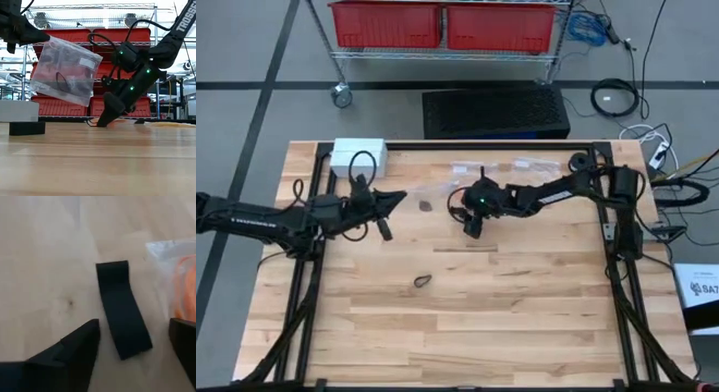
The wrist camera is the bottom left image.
Along the viewing direction, how far away is point (9,307)?
4.8 in
does the camera sit more than 9 in from point (0,240)
no
Depth of point (85,260) from the viewer?
5.1 in
What is the depth value of point (15,212)?
6.1 in
Tell me the distance between the camera and point (48,310).
4.6 in
Can you measure point (48,310) to point (0,240)?
2.8 in
Camera-to-point (195,278) range?
4.5 in
Estimate how far from the lens point (30,336) is.
4.4 in
